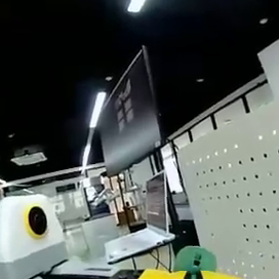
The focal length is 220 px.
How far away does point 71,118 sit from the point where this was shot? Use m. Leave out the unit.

3.97

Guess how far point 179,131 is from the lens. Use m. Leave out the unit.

5.47

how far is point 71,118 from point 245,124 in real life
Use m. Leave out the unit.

3.98

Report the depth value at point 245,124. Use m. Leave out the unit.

0.28

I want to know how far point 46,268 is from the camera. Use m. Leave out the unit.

0.15

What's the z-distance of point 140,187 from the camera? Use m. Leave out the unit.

4.71

